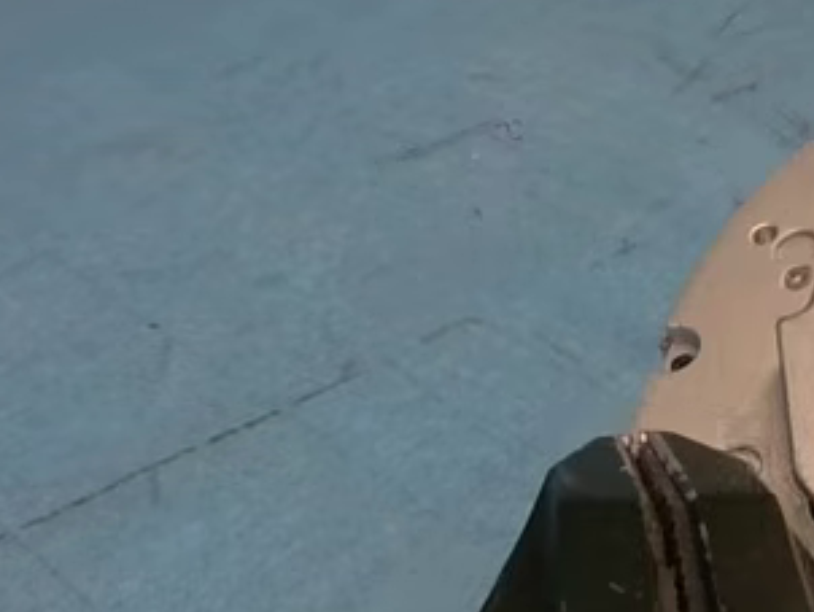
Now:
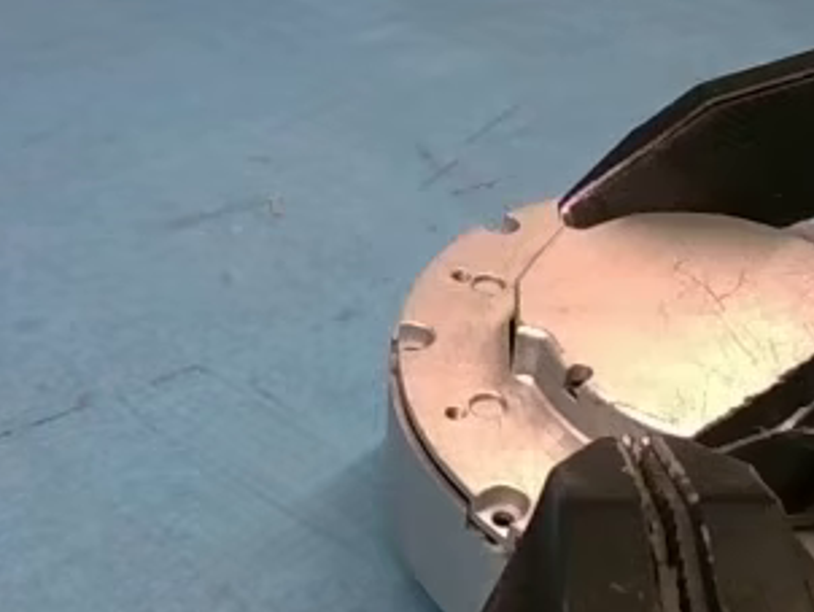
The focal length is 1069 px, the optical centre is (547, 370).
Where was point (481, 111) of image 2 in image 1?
[715, 4]
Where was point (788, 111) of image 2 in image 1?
moved
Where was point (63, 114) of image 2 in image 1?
[260, 40]
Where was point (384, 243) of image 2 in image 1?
[648, 162]
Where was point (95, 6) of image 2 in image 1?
out of view
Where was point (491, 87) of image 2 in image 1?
out of view
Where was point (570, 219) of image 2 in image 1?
moved
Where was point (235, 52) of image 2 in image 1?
out of view
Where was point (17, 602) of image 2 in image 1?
out of view
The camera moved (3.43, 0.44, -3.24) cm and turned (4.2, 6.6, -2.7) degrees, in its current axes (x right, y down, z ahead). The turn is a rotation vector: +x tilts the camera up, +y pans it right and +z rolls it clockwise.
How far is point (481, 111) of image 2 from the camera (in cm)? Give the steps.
In image 1: (715, 4)
Lens distortion: small
Corrected for the turn = (715, 4) rotated by (-4.2, -6.6, 2.7) degrees = (603, 99)
Parallax in x = 603 - 481 = 122 px
Pixels from centre = 603 - 547 = 56 px
Depth = (focal length × move right - pixels from centre × move ahead) / parallax = (1069 × 3.43 - 56 × (-3.24)) / 122 = (3666.67 - (-181.44)) / 122 = 3848.11 / 122 = 31.5 cm
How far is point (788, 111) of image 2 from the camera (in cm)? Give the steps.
In image 1: it moved, so can't triangulate
Estimated depth ≈ 16.9 cm
